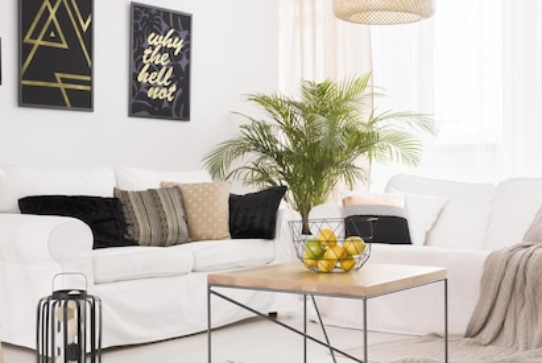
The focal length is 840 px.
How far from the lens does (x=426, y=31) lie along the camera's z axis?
20.8 feet

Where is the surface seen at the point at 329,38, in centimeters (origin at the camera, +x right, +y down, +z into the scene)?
(45, -111, 657)

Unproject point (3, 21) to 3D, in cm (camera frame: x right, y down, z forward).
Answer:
(-154, -92, 487)

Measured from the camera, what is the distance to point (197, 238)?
473cm

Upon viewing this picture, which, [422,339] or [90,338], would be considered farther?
[422,339]

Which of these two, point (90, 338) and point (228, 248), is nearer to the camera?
point (90, 338)

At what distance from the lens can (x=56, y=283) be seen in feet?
12.3

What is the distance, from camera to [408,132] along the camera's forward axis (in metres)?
6.21

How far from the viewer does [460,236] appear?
16.0 ft

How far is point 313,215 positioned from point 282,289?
89.7 inches

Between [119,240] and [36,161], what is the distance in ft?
3.49

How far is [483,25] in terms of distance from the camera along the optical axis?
6058mm

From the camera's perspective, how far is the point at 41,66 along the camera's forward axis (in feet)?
16.6

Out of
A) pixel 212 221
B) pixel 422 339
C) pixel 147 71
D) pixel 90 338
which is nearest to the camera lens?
pixel 90 338

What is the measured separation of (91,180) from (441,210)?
2041 millimetres

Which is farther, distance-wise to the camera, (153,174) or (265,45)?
(265,45)

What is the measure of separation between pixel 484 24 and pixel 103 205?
3213mm

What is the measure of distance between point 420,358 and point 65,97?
2.81 metres

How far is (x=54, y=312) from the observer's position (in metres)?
3.22

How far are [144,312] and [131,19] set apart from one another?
2320 millimetres

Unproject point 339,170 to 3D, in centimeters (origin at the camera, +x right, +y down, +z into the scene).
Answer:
(47, -7, 575)

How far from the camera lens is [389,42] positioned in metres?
6.54

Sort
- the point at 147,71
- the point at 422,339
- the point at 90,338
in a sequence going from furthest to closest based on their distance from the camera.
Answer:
the point at 147,71
the point at 422,339
the point at 90,338
